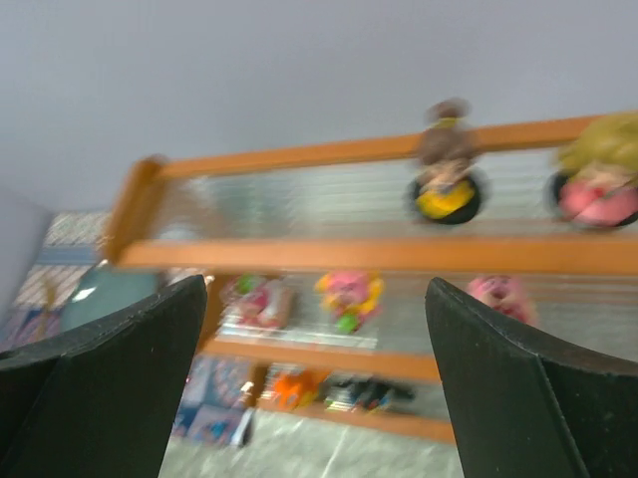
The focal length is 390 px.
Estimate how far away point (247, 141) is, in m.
0.594
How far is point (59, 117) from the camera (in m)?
0.589
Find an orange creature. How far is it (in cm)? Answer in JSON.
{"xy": [295, 390], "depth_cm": 43.5}
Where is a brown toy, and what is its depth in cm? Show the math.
Position in the image: (446, 193)
Edges: (438, 105), (448, 224)
Size in the image = sqrt((448 - 438)**2 + (224 - 105)**2) = 119 px
Actual size ~ 6.8 cm
Distance = focal length * actual size / size in the image = 390 * 6.8 / 119 = 22.3 cm
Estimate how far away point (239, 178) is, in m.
0.332
